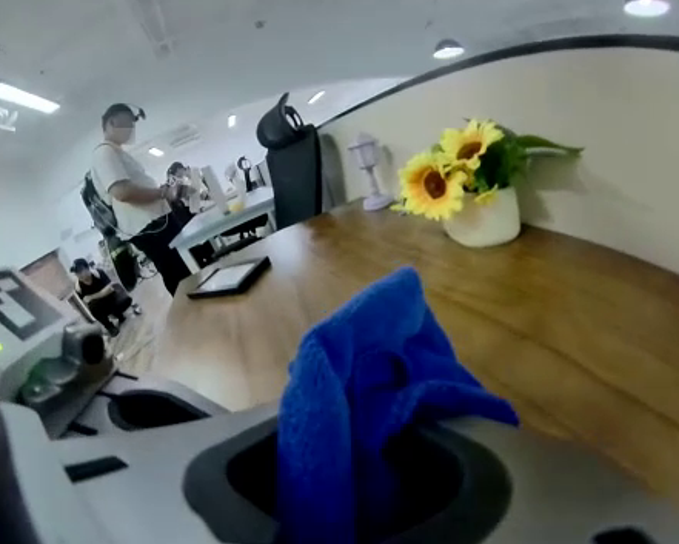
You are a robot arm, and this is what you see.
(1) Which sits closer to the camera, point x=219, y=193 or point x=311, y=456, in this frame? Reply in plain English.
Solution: For point x=219, y=193 versus point x=311, y=456, closer to the camera is point x=311, y=456.
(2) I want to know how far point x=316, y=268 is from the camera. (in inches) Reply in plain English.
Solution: The camera is separated from point x=316, y=268 by 15.3 in.
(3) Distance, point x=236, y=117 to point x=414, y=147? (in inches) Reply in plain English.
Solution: As the crow flies, point x=236, y=117 to point x=414, y=147 is 183.9 in.
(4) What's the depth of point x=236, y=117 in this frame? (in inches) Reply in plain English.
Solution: The distance from the camera to point x=236, y=117 is 147.0 in.
